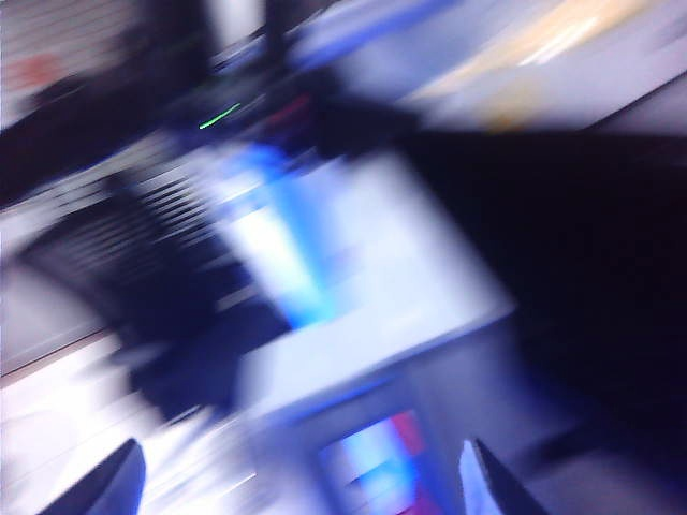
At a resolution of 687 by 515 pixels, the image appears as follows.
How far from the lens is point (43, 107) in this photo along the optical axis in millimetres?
340

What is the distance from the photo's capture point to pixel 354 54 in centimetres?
60.6
